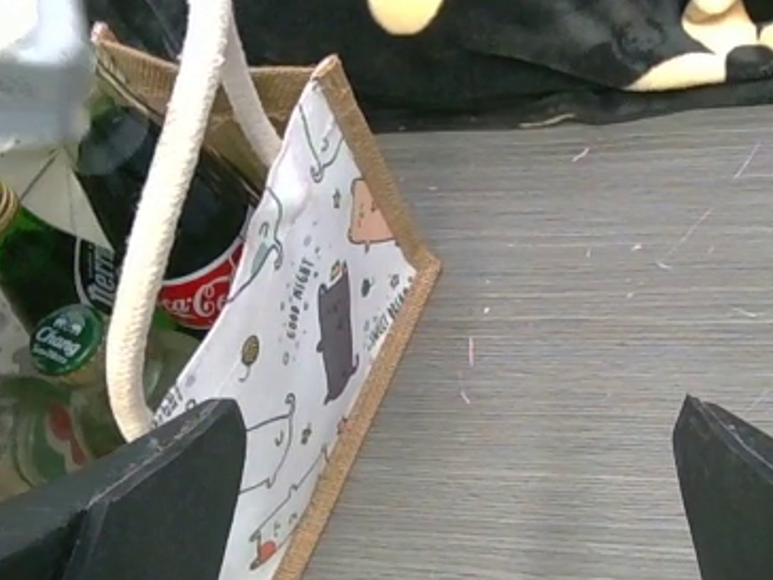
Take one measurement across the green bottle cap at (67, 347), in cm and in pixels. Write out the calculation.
Physical size ≈ 2.7 cm
Opposite edges: (67, 306), (67, 383)
Apparent size = 383 − 306 = 77 px
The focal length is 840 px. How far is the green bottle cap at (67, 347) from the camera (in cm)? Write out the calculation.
Distance from the camera = focal length × physical size ÷ apparent size = 840 × 2.7 ÷ 77 = 29.5 cm
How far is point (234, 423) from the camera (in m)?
0.15
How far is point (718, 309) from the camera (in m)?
0.42
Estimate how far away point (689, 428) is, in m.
0.14
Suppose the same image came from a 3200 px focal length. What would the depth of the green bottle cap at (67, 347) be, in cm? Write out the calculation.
Distance from the camera = focal length × physical size ÷ apparent size = 3200 × 2.7 ÷ 77 = 112.2 cm
